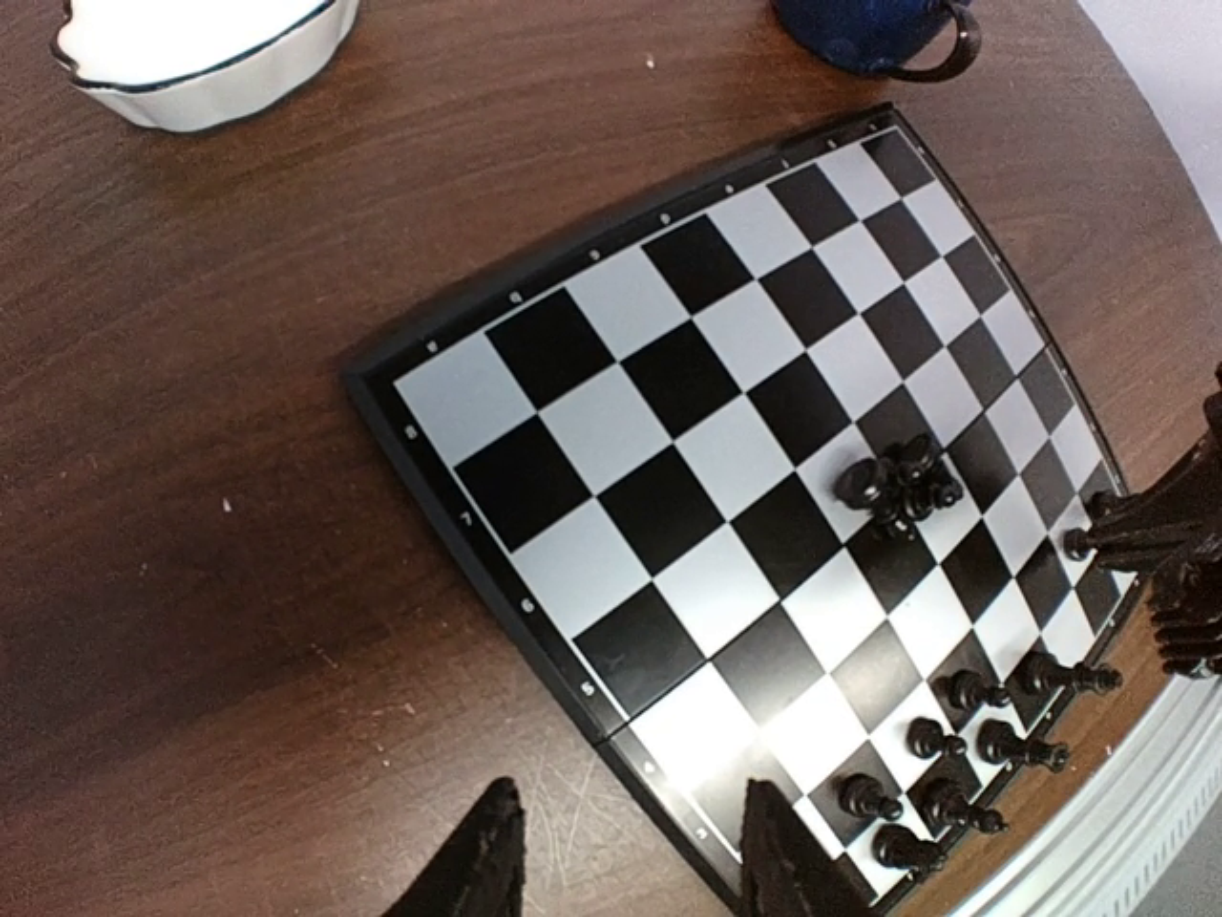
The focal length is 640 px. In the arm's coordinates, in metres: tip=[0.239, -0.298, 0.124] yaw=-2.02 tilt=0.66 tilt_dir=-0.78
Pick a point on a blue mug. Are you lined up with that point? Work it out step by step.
Blue mug: at (863, 37)
Spot straight below the gripper: (550, 704)
Offset right in the picture ~ 0.133 m
Offset up in the picture ~ 0.292 m
Picture right, in the arm's axes = (cos(yaw), sin(yaw)) = (cos(-2.02), sin(-2.02)) = (-0.434, -0.901)
Picture up, in the arm's axes = (-sin(yaw), cos(yaw)) = (0.901, -0.434)
Move = offset right * picture right + offset up * picture up = 0.133 * (-0.434, -0.901) + 0.292 * (0.901, -0.434) = (0.205, -0.247) m
Goal = tip + move = (0.239, -0.298) + (0.205, -0.247) = (0.444, -0.545) m
Length of the move = sqrt(0.205**2 + (-0.247)**2) = 0.321 m
Lined up (within 0.02 m)? 0.321 >= 0.02, so no
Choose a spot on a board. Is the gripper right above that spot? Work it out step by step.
Board: at (621, 421)
Spot straight below the gripper: (550, 704)
Offset right in the picture ~ 0.018 m
Offset up in the picture ~ 0.091 m
Picture right, in the arm's axes = (cos(yaw), sin(yaw)) = (cos(-2.02), sin(-2.02)) = (-0.434, -0.901)
Picture up, in the arm's axes = (-sin(yaw), cos(yaw)) = (0.901, -0.434)
Move = offset right * picture right + offset up * picture up = 0.018 * (-0.434, -0.901) + 0.091 * (0.901, -0.434) = (0.074, -0.056) m
Goal = tip + move = (0.239, -0.298) + (0.074, -0.056) = (0.313, -0.354) m
Length of the move = sqrt(0.074**2 + (-0.056)**2) = 0.093 m
Lined up (within 0.02 m)? 0.093 >= 0.02, so no
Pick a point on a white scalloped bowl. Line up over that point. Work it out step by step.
White scalloped bowl: at (235, 71)
Spot straight below the gripper: (550, 704)
Offset right in the picture ~ -0.128 m
Offset up in the picture ~ 0.206 m
Picture right, in the arm's axes = (cos(yaw), sin(yaw)) = (cos(-2.02), sin(-2.02)) = (-0.434, -0.901)
Picture up, in the arm's axes = (-sin(yaw), cos(yaw)) = (0.901, -0.434)
Move = offset right * picture right + offset up * picture up = -0.128 * (-0.434, -0.901) + 0.206 * (0.901, -0.434) = (0.241, 0.026) m
Goal = tip + move = (0.239, -0.298) + (0.241, 0.026) = (0.480, -0.272) m
Length of the move = sqrt(0.241**2 + 0.026**2) = 0.242 m
Lined up before the move (within 0.02 m)? 0.242 >= 0.02, so no
